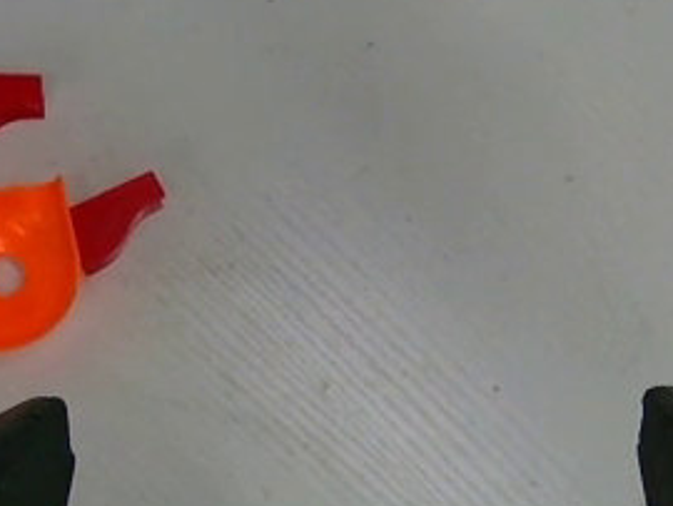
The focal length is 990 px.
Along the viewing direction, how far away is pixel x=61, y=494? 147 millimeters
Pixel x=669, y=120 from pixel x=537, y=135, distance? 57 millimeters
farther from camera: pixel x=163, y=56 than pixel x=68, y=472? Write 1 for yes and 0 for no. 1
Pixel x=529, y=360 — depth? 344 millimeters
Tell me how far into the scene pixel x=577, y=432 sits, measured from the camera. 343 millimeters
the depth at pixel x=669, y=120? 377 millimeters
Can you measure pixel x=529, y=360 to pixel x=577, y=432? 31 millimeters
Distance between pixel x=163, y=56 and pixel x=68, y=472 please 208 millimeters
